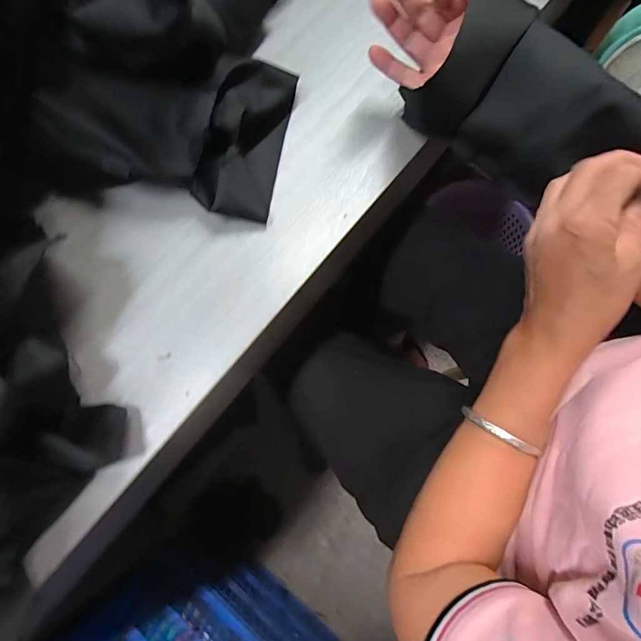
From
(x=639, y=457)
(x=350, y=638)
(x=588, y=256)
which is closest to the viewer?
(x=639, y=457)

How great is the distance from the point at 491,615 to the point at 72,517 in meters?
0.29

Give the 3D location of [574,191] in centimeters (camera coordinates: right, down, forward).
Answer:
(17.0, -8.6, 26.0)

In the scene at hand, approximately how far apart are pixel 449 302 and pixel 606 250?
0.796 feet

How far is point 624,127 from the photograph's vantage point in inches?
10.74

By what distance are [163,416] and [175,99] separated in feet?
0.86

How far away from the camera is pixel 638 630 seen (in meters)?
0.15

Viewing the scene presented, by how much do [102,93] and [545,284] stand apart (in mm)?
364

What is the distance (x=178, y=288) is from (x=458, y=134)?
0.28 meters

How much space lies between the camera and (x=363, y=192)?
0.36 meters

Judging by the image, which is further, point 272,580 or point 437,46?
point 272,580

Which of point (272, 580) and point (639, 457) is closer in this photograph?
point (639, 457)

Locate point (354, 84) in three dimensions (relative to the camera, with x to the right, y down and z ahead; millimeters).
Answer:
(34, -236, 388)

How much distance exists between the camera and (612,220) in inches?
9.46

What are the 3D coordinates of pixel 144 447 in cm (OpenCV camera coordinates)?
(-14.1, 10.1, 31.1)

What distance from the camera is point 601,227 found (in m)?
0.24

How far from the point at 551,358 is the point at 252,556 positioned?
92.9 cm

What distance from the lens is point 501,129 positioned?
316 mm

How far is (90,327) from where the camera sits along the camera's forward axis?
33.2 centimetres

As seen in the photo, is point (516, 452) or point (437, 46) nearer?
point (516, 452)

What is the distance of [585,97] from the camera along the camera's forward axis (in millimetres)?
272

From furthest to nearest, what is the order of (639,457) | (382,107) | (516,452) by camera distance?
(382,107), (516,452), (639,457)

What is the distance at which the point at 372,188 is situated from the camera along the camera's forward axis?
36.6cm
